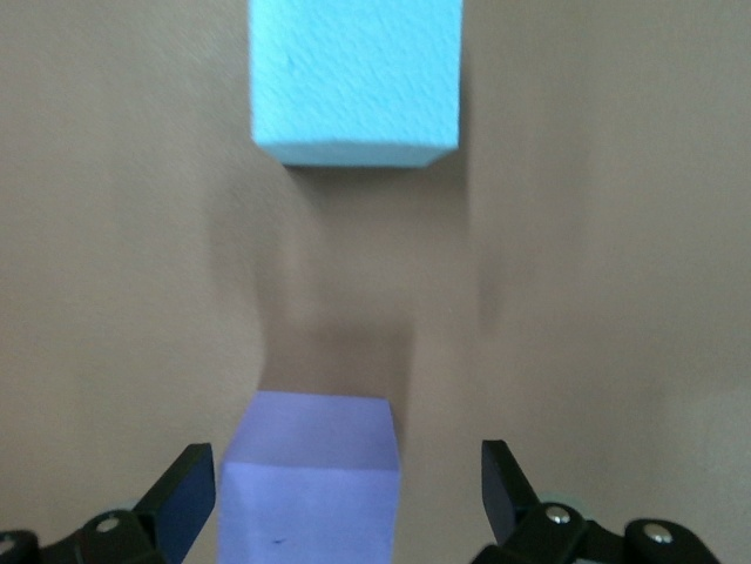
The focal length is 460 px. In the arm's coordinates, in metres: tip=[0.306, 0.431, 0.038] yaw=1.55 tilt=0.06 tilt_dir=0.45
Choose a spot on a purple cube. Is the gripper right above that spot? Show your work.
Purple cube: pixel (308, 477)
Going straight down, the gripper lands at: (348, 449)
Error right in the image ≈ -0.012 m
Error up in the image ≈ 0.004 m
Image right, in the arm's axes = (cos(yaw), sin(yaw)) = (cos(1.55), sin(1.55)) = (0.021, 1.000)
Image up, in the arm's axes = (-sin(yaw), cos(yaw)) = (-1.000, 0.021)
Move = error right × image right + error up × image up = -0.012 × (0.021, 1.000) + 0.004 × (-1.000, 0.021) = (-0.004, -0.012) m
Target = tip + move = (0.306, 0.431) + (-0.004, -0.012) = (0.302, 0.419) m
Distance to move = √((-0.004)² + (-0.012)²) = 0.013 m
Lined up (within 0.02 m)? 0.013 < 0.02, so yes
